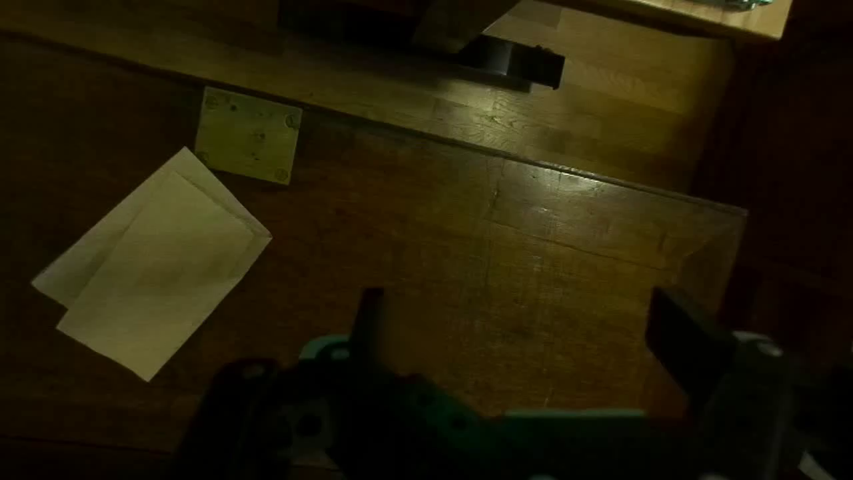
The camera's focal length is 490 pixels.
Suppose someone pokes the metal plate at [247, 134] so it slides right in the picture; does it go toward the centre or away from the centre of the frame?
Toward the centre
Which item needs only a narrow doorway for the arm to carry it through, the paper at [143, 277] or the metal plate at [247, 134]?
The metal plate
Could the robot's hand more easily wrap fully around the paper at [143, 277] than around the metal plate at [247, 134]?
No
